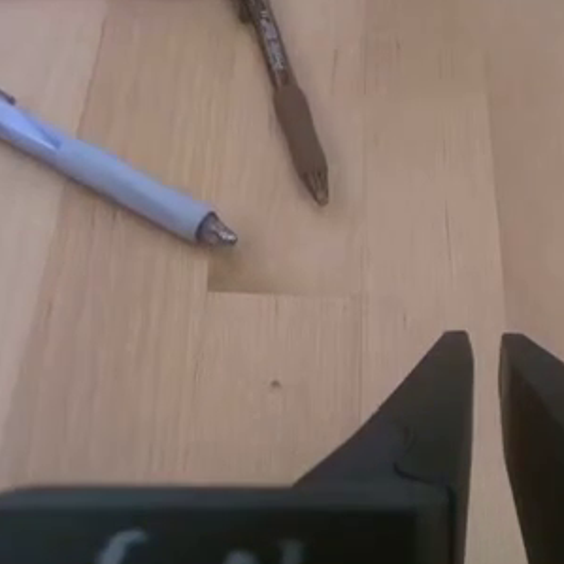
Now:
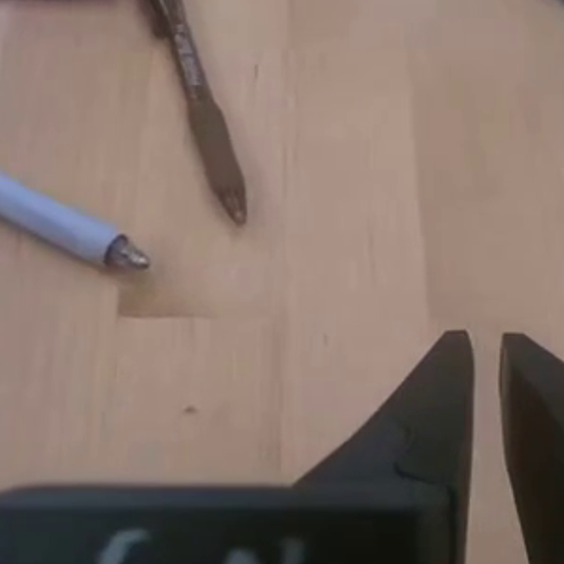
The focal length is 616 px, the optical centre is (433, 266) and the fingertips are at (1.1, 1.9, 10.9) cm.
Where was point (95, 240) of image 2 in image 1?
[187, 217]
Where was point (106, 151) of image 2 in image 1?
[196, 132]
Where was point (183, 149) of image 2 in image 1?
[269, 131]
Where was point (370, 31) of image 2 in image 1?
[447, 17]
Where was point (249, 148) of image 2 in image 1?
[331, 130]
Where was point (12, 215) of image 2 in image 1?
[110, 192]
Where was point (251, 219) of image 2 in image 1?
[333, 200]
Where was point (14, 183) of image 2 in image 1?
[112, 161]
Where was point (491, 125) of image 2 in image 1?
out of view
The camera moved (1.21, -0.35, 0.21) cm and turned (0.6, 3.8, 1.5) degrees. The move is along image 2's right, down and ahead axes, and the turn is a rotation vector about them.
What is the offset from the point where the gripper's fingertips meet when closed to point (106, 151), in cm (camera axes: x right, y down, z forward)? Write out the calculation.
In image 1: (196, 132)
Lens distortion: small
Without the rotation = (196, 132) rotated by (-0.6, -3.8, -1.5) degrees = (145, 142)
Disparity in x = 145 - 106 = 39 px
Pixels from centre = 145 - 433 = -288 px
Depth = (focal length · move right - pixels from centre · move ahead) / disparity = (616 · 1.21 - (-288) · 0.21) / 39 = (745.36 - (-60.48)) / 39 = 805.84 / 39 = 20.7 cm
Right of the camera = (x - centre x) · depth / focal length = (106 - 433) · 20.7 / 616 = -11.0 cm
Down from the camera = (y - centre y) · depth / focal length = (151 - 266) · 20.7 / 616 = -3.9 cm
From the fingertips = (right, down, depth) - fingertips = (-11.0, -3.9, 20.7) - (1.1, 1.9, 10.9) = (-12.1, -5.8, 9.8) cm
Is that point where the fingertips would close? no
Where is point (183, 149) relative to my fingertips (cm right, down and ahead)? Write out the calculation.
In image 1: (269, 131)
Lens distortion: small
Without the rotation = (269, 131) rotated by (-0.6, -3.8, -1.5) degrees = (221, 140)
Disparity in x = 221 - 183 = 38 px
Pixels from centre = 221 - 433 = -212 px
Depth = (focal length · move right - pixels from centre · move ahead) / disparity = (616 · 1.21 - (-212) · 0.21) / 38 = (745.36 - (-44.52)) / 38 = 789.88 / 38 = 20.8 cm
Right of the camera = (x - centre x) · depth / focal length = (183 - 433) · 20.8 / 616 = -8.4 cm
Down from the camera = (y - centre y) · depth / focal length = (149 - 266) · 20.8 / 616 = -4.0 cm
From the fingertips = (right, down, depth) - fingertips = (-8.4, -4.0, 20.8) - (1.1, 1.9, 10.9) = (-9.5, -5.9, 9.9) cm
Is that point where the fingertips would close? no
